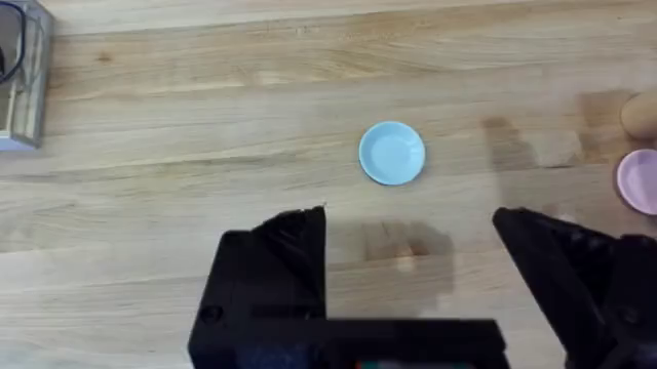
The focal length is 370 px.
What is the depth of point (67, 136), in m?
0.467
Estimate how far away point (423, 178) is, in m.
0.456
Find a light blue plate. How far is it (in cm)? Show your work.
Pixel: (391, 149)
Edges: (359, 153), (424, 153)
Span in pixels = 424 - 359 = 65 px
Real span ≈ 7.8 cm
Depth = focal length * real span / span in pixels = 370 * 7.8 / 65 = 44.4 cm
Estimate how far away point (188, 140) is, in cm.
46.6
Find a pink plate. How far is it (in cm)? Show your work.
Pixel: (638, 168)
Edges: (636, 151), (636, 209)
Span in pixels = 209 - 151 = 58 px
Real span ≈ 7.2 cm
Depth = focal length * real span / span in pixels = 370 * 7.2 / 58 = 45.9 cm
